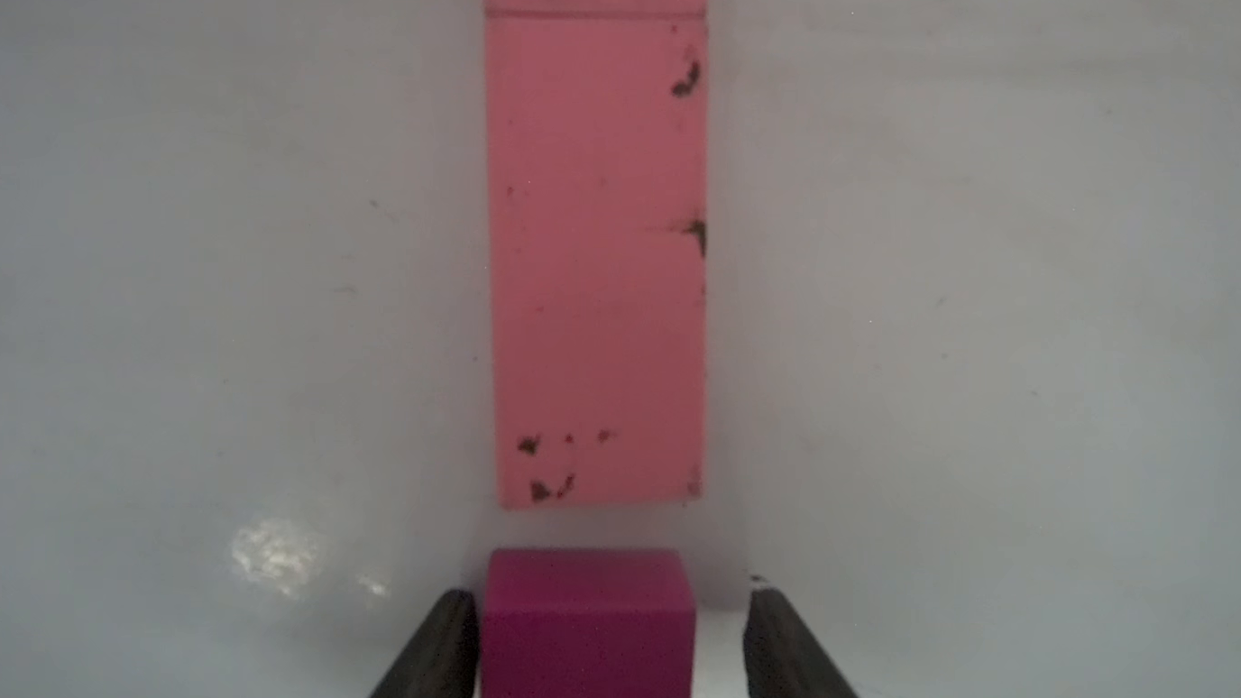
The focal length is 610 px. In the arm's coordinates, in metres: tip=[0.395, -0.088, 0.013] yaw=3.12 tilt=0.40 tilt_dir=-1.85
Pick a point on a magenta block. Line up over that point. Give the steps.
Magenta block: at (585, 684)
Going straight down, the gripper lands at: (615, 628)
Offset right in the image ≈ -0.006 m
Offset up in the image ≈ 0.000 m
Image right, in the arm's axes = (cos(yaw), sin(yaw)) = (cos(3.12), sin(3.12)) = (-1.000, 0.022)
Image up, in the arm's axes = (-sin(yaw), cos(yaw)) = (-0.022, -1.000)
Move = offset right × image right + offset up × image up = -0.006 × (-1.000, 0.022) + 0.000 × (-0.022, -1.000) = (0.006, 0.000) m
Goal = tip + move = (0.395, -0.088) + (0.006, 0.000) = (0.401, -0.088) m
Length of the move = √(0.006² + 0.000²) = 0.006 m
Lined up before the move (within 0.02 m)? 0.006 < 0.02, so yes
